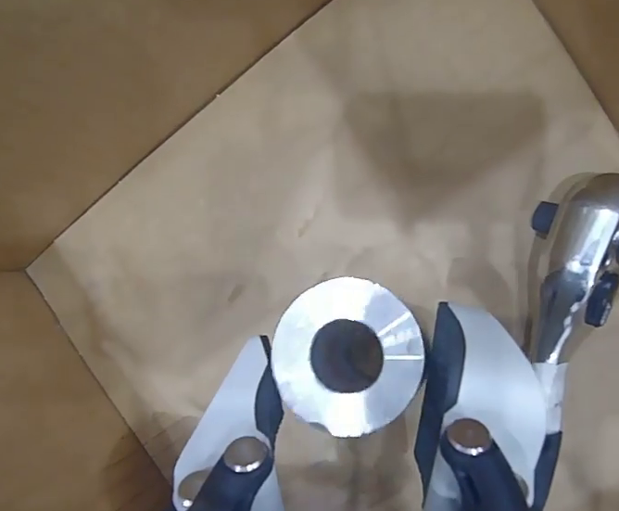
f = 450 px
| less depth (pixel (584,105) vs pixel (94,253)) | pixel (584,105) |
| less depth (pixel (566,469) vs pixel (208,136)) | pixel (566,469) |
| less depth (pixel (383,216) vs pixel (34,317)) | pixel (383,216) |
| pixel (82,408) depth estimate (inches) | 7 |
